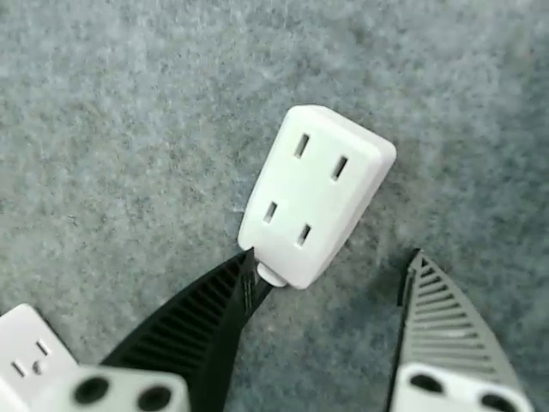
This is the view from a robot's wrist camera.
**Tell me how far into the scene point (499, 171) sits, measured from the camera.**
I'd say 0.118 m.

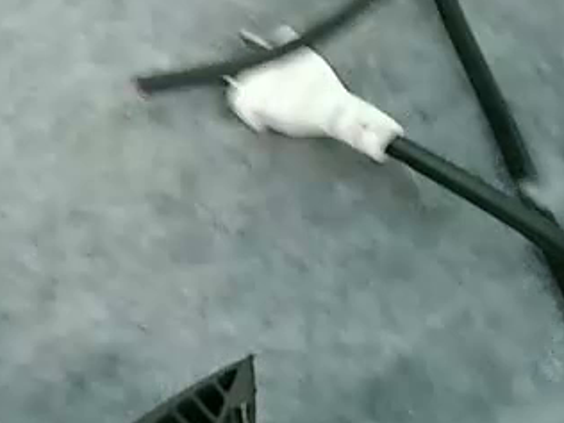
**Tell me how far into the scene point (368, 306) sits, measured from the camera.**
I'd say 0.176 m.

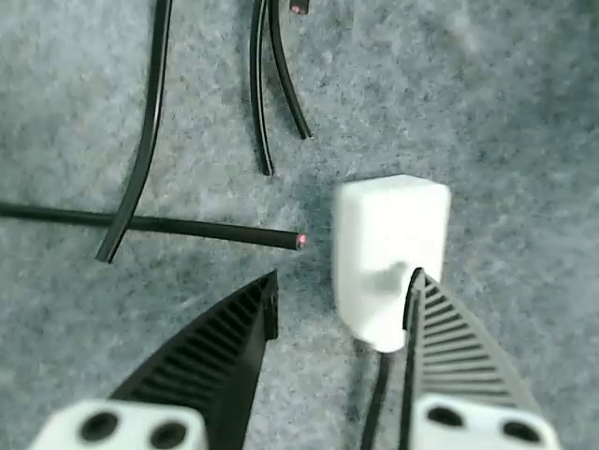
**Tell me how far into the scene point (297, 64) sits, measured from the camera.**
I'd say 0.144 m.

